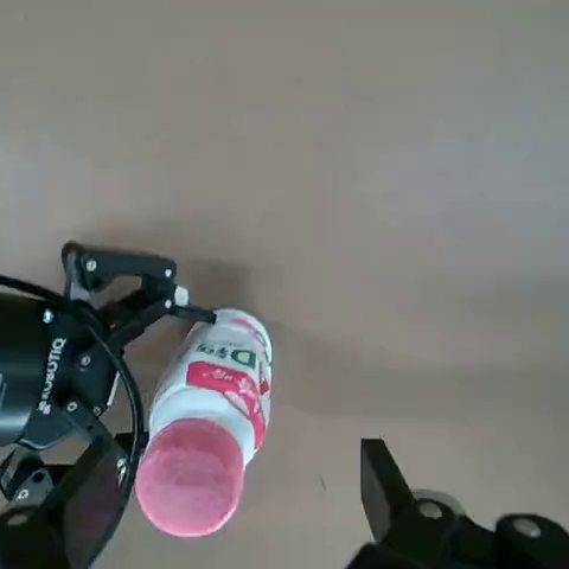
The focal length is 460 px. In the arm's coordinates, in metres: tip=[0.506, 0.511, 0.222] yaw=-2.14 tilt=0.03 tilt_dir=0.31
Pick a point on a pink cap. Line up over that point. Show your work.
Pink cap: at (191, 474)
Spot straight below the gripper: (255, 372)
Error right in the image ≈ -0.021 m
Error up in the image ≈ -0.018 m
Image right, in the arm's axes = (cos(yaw), sin(yaw)) = (cos(-2.14), sin(-2.14)) = (-0.539, -0.842)
Image up, in the arm's axes = (-sin(yaw), cos(yaw)) = (0.842, -0.539)
Move = error right × image right + error up × image up = -0.021 × (-0.539, -0.842) + (-0.018) × (0.842, -0.539) = (-0.004, 0.027) m
New position = tip + move = (0.506, 0.511) + (-0.004, 0.027) = (0.502, 0.538) m
Distance to move = √((-0.004)² + 0.027²) = 0.027 m
Lined up before the move (within 0.02 m)? 0.027 ≥ 0.02, so no
